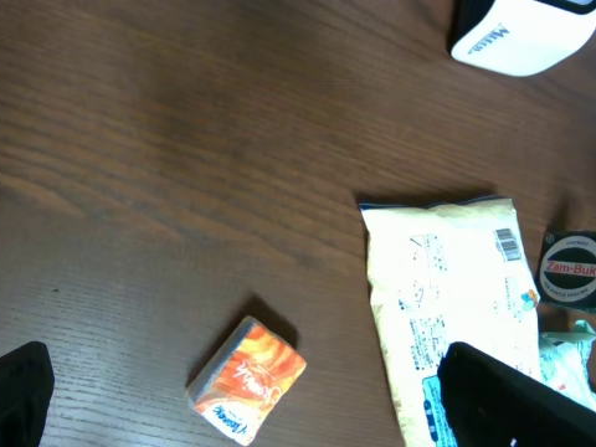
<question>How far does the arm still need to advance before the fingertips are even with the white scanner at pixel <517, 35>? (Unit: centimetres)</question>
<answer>26.2</answer>
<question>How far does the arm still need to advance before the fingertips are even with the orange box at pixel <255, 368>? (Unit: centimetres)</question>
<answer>13.4</answer>
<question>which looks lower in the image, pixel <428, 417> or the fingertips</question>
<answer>Pixel <428, 417></answer>
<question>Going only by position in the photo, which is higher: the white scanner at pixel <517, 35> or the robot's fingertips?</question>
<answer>The white scanner at pixel <517, 35></answer>
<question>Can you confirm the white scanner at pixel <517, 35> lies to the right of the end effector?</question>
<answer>Yes</answer>
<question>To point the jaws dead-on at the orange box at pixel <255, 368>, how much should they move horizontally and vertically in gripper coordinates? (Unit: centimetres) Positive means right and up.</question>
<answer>(0.9, -13.8)</answer>
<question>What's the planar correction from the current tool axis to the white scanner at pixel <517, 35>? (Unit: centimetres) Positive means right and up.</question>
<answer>(20.7, 6.8)</answer>
